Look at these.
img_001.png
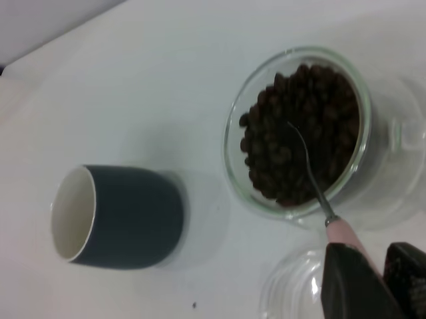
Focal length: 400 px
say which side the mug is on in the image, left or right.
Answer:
left
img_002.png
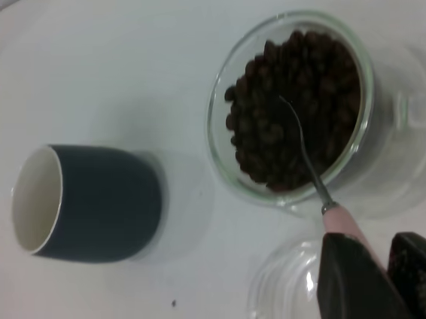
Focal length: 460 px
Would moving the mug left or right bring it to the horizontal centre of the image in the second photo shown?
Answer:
right
